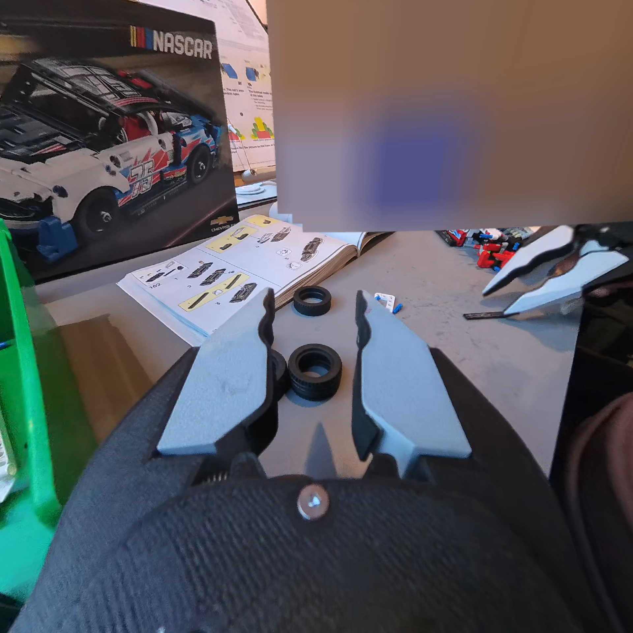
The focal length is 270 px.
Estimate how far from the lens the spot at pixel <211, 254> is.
It's about 37.3 cm away.
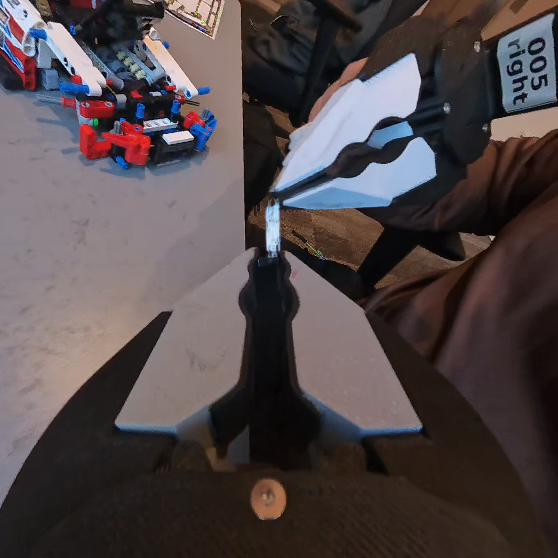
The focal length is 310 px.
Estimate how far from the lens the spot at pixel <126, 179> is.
It's about 22.7 cm away.
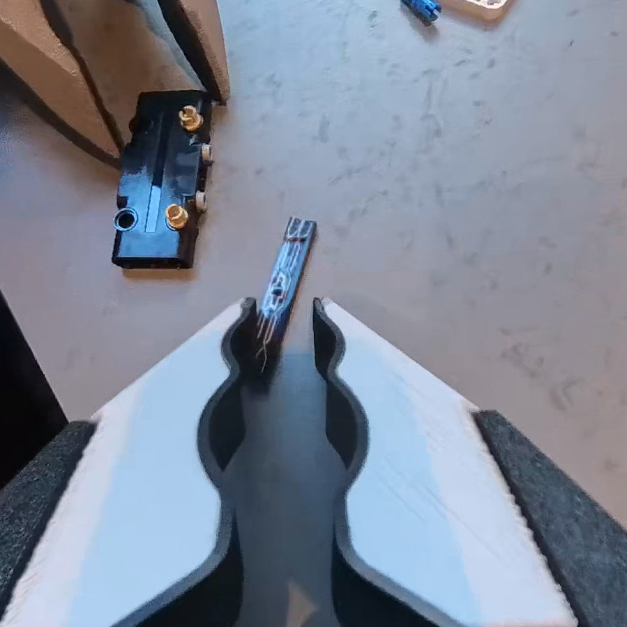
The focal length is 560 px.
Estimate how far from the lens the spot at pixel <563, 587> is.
It's about 6.7 cm away.
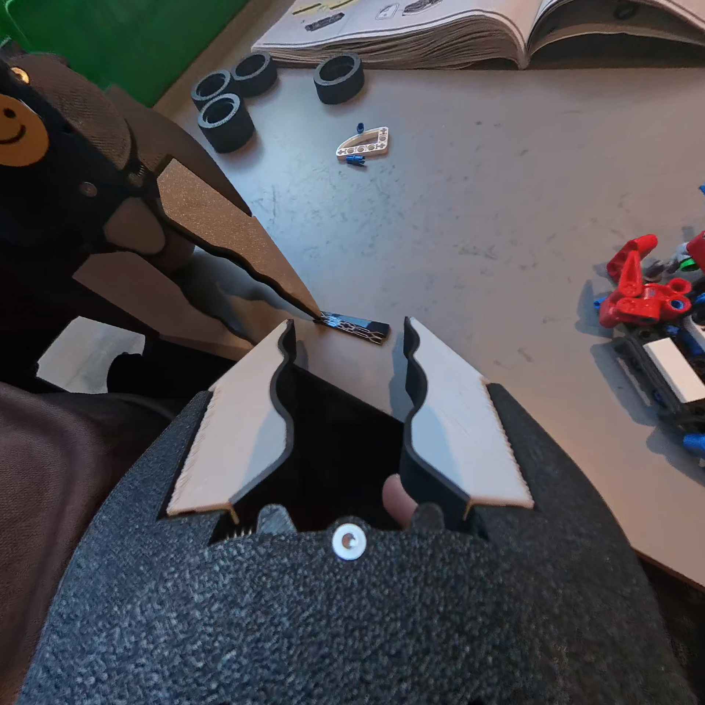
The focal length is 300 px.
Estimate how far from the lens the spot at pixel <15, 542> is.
It's about 12.2 cm away.
